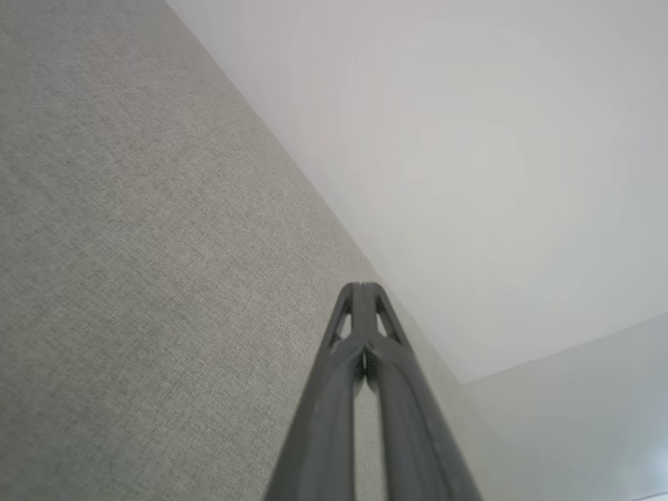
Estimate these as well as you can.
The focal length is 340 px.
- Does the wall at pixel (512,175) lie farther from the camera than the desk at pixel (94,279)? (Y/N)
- Y
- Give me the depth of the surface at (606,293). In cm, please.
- About 66.1 centimetres
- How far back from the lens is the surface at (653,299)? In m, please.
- About 0.638 metres
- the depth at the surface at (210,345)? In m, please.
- About 0.203 metres
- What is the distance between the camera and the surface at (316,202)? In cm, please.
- About 42.2 centimetres
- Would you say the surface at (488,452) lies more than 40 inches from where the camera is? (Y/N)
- N
